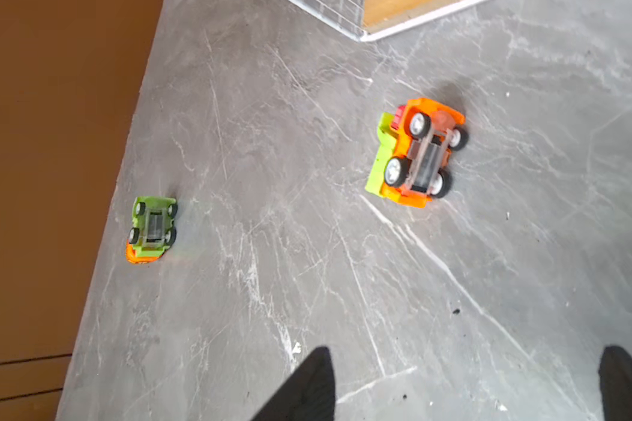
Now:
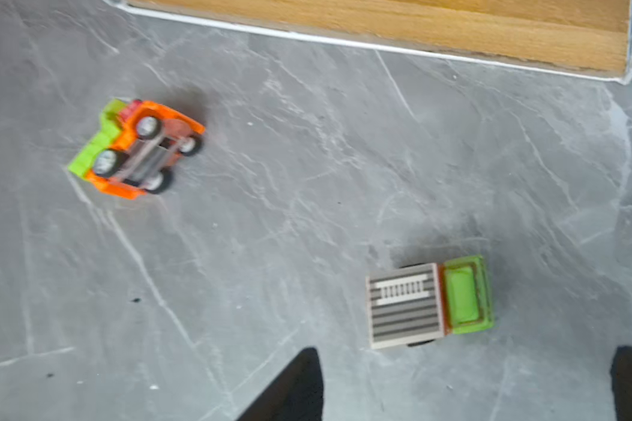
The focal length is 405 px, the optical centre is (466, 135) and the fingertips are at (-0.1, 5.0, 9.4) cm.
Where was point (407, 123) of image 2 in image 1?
out of view
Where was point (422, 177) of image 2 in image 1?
out of view
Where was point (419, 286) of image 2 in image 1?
out of view
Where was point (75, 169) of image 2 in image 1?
[372, 188]
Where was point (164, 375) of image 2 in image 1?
[509, 393]
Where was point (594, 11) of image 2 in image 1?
out of view
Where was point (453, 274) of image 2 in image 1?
out of view
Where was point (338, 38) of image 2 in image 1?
out of view
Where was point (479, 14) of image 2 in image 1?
out of view
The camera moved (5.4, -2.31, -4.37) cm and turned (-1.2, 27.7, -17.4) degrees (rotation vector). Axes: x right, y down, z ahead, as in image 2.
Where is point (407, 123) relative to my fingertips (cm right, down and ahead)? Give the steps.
In image 1: out of view, so can't triangulate
Depth ≈ 21.8 cm
Right of the camera = (x − centre x) × depth ÷ focal length = (407 − 466) × 21.8 ÷ 405 = -3.2 cm
Down from the camera = (y − centre y) × depth ÷ focal length = (123 − 135) × 21.8 ÷ 405 = -0.6 cm
From the fingertips = (right, down, depth) − fingertips = (-3.2, -0.6, 21.8) − (-0.1, 5.0, 9.4) = (-3.1, -5.6, 12.4) cm
Between the fingers? no
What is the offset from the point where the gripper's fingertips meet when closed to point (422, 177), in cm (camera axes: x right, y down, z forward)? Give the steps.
In image 1: out of view, so can't triangulate
Depth ≈ 20.9 cm
Right of the camera ≈ -2.2 cm
Down from the camera ≈ 2.0 cm
From the fingertips = (right, down, depth) − fingertips = (-2.2, 2.0, 20.9) − (-0.1, 5.0, 9.4) = (-2.1, -3.0, 11.5) cm
Between the fingers? no
